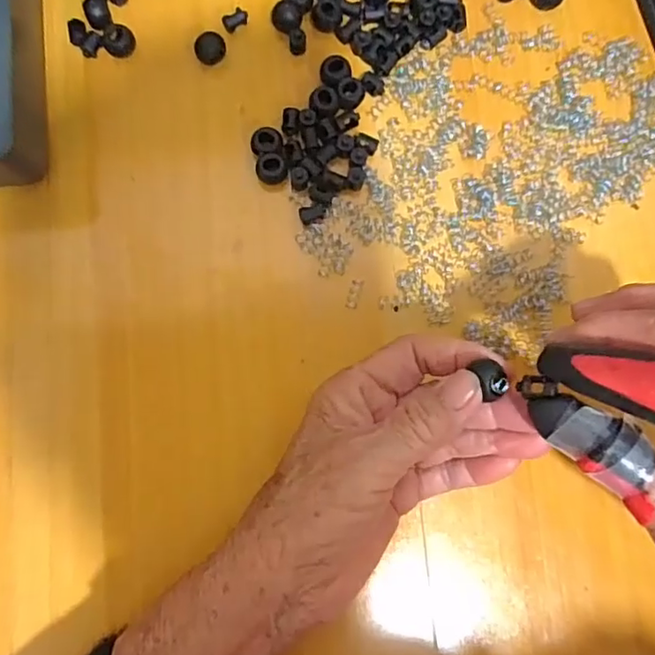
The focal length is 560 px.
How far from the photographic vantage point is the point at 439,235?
31.1cm

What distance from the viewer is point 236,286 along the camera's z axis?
0.30 metres

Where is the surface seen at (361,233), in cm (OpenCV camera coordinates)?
(1.9, -5.3, 30.9)

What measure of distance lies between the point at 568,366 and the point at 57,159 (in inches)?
11.26

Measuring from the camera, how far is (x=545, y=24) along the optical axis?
0.33 metres

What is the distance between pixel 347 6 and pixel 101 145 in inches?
6.45

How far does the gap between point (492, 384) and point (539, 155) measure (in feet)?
0.52

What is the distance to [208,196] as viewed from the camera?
0.31 m

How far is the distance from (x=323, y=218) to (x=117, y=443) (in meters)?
0.16

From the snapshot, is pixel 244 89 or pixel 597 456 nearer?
pixel 597 456

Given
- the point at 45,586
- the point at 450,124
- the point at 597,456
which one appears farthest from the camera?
the point at 450,124

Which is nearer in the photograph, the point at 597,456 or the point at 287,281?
the point at 597,456

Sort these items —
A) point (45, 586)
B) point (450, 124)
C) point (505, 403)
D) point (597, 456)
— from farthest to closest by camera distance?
point (450, 124), point (45, 586), point (505, 403), point (597, 456)

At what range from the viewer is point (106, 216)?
0.31 m

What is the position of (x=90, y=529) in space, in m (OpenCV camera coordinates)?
(-0.121, 0.102, 0.288)

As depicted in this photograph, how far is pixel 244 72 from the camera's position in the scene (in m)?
0.32

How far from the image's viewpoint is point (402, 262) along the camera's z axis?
308mm

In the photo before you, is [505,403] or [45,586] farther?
[45,586]

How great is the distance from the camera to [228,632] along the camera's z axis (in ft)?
0.72

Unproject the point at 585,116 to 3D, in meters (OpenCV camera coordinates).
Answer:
(0.148, -0.121, 0.319)

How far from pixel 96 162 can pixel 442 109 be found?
0.662 feet

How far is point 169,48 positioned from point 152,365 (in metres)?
0.19

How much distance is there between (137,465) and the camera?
29.2cm
